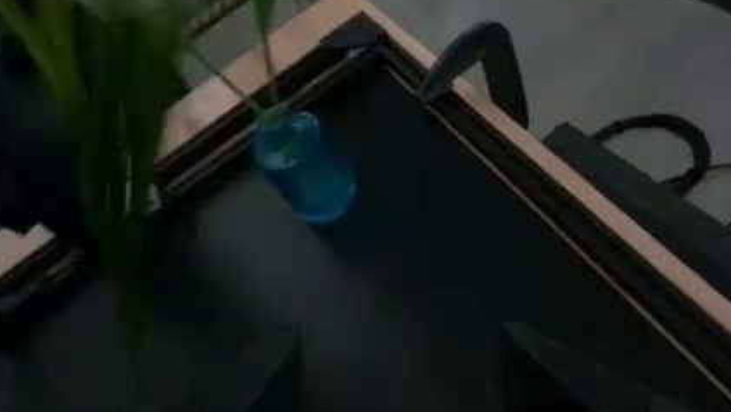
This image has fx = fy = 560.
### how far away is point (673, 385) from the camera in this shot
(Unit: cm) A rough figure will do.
33 centimeters.

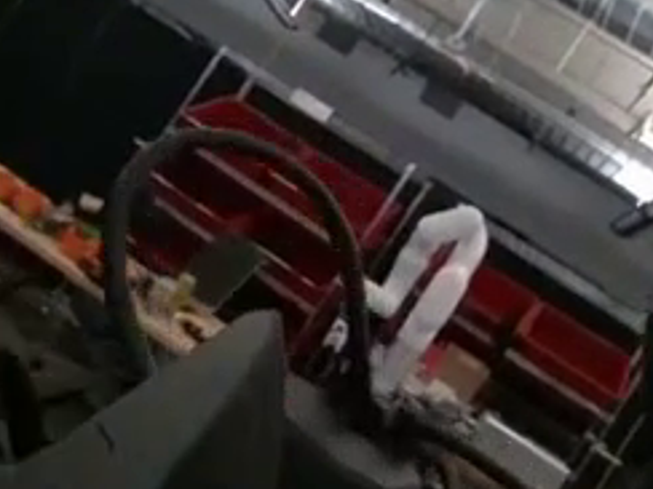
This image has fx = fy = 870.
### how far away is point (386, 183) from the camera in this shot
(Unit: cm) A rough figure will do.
456 centimeters.

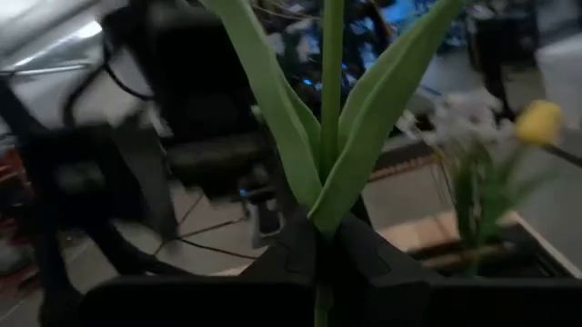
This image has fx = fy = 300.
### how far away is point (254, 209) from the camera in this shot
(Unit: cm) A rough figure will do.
150 centimeters.

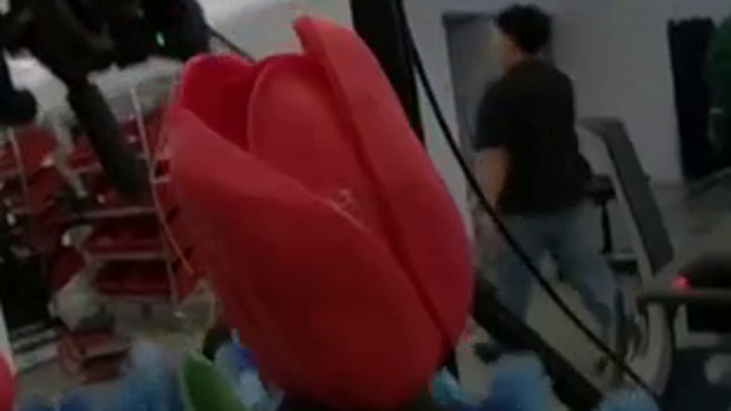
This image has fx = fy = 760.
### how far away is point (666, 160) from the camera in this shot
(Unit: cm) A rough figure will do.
555 centimeters.

